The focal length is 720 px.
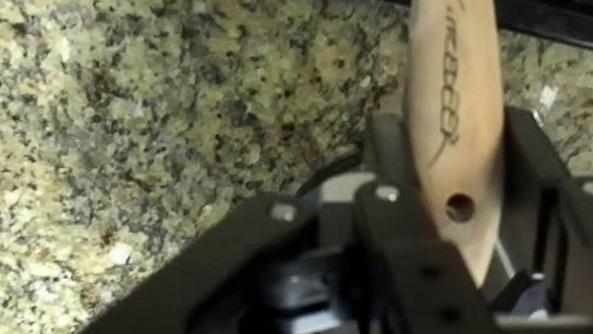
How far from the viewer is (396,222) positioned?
0.120 meters

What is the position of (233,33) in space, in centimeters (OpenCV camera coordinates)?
(-3.6, -7.5, 40.3)

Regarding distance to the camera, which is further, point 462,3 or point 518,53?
point 518,53

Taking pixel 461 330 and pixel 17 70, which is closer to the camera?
pixel 461 330

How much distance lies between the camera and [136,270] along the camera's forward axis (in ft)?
1.568

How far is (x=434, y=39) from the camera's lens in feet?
0.525

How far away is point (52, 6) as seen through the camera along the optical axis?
0.387m

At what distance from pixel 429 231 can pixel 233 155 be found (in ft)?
1.085

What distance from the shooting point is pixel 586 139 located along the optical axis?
456 mm

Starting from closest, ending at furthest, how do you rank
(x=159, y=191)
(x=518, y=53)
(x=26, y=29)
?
(x=26, y=29), (x=518, y=53), (x=159, y=191)

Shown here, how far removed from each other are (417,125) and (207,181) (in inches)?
11.83

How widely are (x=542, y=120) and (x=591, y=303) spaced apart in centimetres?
35.7

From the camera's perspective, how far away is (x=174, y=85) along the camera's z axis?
1.363 feet

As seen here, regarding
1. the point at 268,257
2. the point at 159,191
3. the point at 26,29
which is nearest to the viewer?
the point at 268,257

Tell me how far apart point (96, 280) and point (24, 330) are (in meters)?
0.063

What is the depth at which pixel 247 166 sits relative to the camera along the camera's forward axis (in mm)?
446

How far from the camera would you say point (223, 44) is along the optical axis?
405 mm

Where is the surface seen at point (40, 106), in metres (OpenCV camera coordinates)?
(-0.146, -0.035, 0.416)

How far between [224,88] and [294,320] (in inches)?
12.09

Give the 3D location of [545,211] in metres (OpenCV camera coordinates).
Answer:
(0.048, 0.008, 0.137)

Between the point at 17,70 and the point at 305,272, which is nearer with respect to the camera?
the point at 305,272

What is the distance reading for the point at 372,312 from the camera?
11.1 centimetres

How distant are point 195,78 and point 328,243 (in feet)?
0.999
